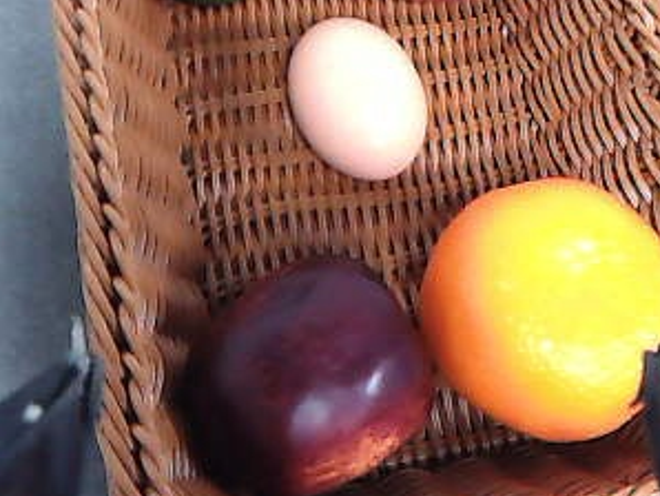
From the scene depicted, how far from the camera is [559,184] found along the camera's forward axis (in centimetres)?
30.3

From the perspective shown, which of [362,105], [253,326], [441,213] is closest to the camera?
[253,326]

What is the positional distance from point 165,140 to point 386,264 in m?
0.085

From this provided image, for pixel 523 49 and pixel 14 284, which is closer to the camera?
pixel 14 284

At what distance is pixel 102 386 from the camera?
0.882ft

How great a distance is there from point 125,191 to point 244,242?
0.208 ft

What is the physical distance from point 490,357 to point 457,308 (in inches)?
0.65

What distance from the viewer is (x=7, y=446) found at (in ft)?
0.342

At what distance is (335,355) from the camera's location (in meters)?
0.268

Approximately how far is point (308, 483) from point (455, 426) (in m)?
0.072

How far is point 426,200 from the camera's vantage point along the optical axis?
14.01 inches

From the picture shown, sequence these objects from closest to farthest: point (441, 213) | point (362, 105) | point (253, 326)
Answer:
point (253, 326) < point (362, 105) < point (441, 213)

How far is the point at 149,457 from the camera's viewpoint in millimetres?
261

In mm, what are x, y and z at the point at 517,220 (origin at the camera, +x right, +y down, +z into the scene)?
(55, -8, 293)

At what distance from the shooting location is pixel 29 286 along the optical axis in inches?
13.35

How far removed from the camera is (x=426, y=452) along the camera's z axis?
1.068 ft

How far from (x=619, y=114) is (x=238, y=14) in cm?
14.4

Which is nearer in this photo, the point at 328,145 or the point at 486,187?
the point at 328,145

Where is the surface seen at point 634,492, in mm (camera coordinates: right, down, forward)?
(82, 65, 275)

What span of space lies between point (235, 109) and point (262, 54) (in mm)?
25

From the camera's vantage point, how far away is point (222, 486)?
0.286 meters

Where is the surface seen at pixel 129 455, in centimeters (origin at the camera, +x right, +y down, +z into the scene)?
(-5.0, 5.1, 26.1)

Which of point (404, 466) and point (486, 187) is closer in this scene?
point (404, 466)
